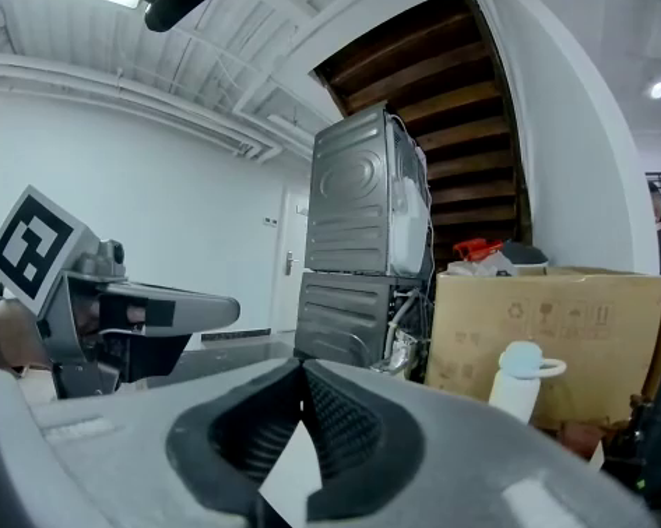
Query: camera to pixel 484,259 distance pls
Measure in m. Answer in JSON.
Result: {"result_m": 0.62}
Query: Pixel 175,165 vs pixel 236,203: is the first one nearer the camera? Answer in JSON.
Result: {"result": true}
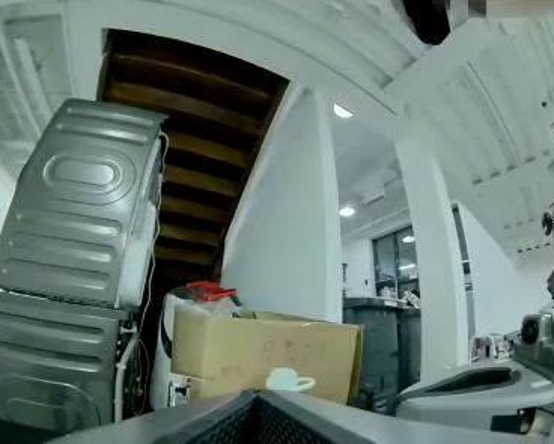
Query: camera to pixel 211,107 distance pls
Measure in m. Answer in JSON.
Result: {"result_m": 1.67}
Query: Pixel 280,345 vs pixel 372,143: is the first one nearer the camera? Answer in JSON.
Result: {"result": true}
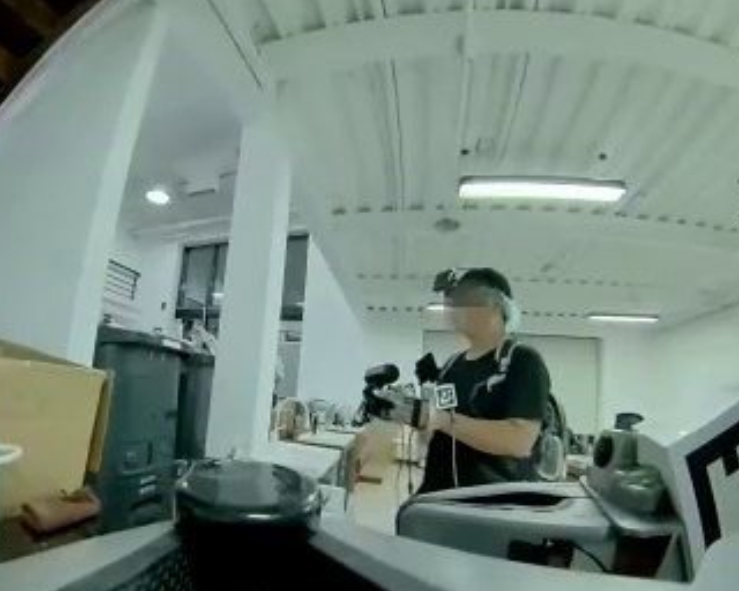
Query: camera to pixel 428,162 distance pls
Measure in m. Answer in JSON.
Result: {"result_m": 2.83}
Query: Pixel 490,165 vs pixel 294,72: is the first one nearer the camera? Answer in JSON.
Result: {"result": false}
